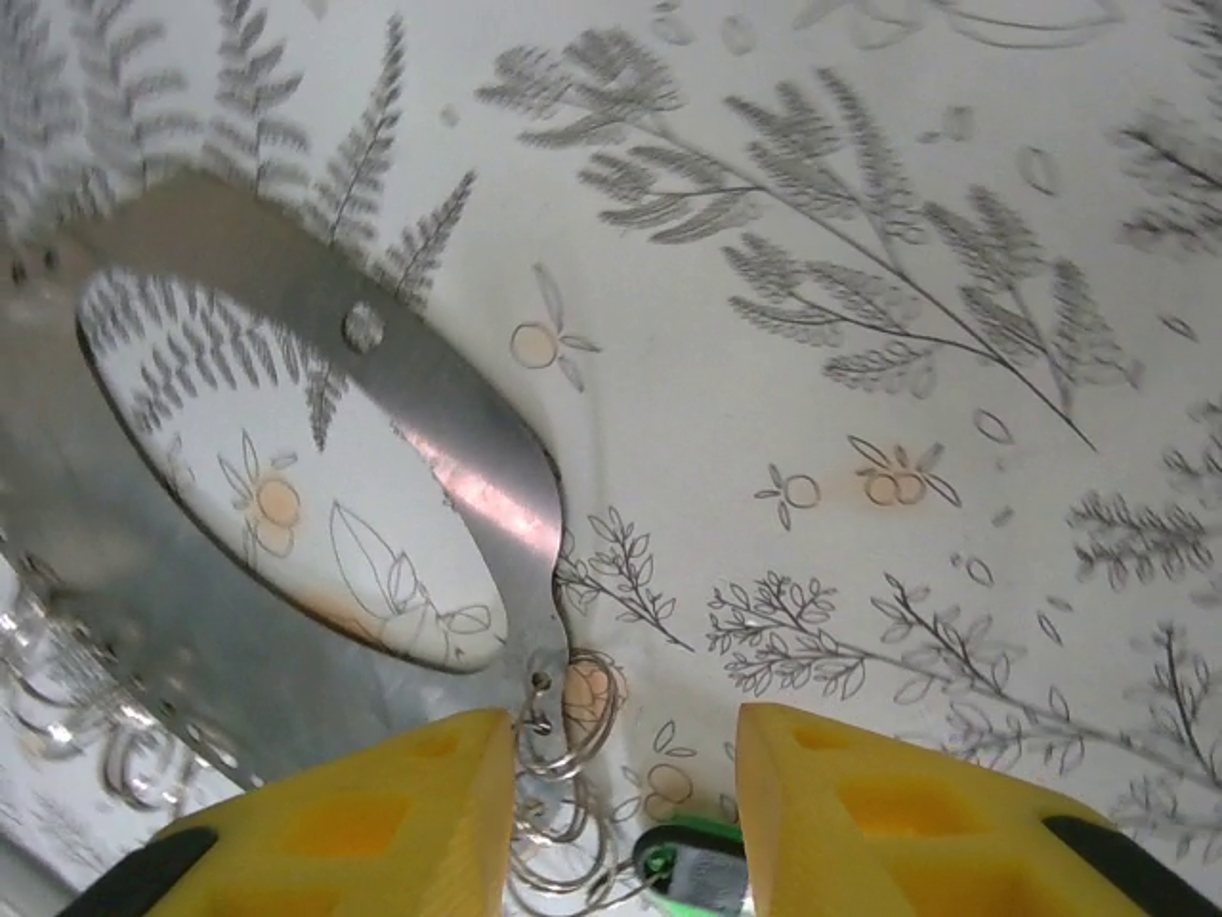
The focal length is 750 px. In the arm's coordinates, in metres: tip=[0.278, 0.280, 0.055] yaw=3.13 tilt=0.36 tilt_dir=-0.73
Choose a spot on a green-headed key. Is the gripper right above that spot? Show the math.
Green-headed key: at (697, 883)
Where the gripper would land: (688, 608)
Error right in the picture ≈ 0.003 m
Error up in the picture ≈ -0.055 m
Picture right, in the arm's axes = (cos(yaw), sin(yaw)) = (cos(3.13), sin(3.13)) = (-1.000, 0.012)
Picture up, in the arm's axes = (-sin(yaw), cos(yaw)) = (-0.012, -1.000)
Move = error right × picture right + error up × picture up = 0.003 × (-1.000, 0.012) + (-0.055) × (-0.012, -1.000) = (-0.002, 0.055) m
Goal = tip + move = (0.278, 0.280) + (-0.002, 0.055) = (0.276, 0.335) m
Distance to move = √((-0.002)² + 0.055²) = 0.055 m
Lined up (within 0.02 m)? 0.055 ≥ 0.02, so no
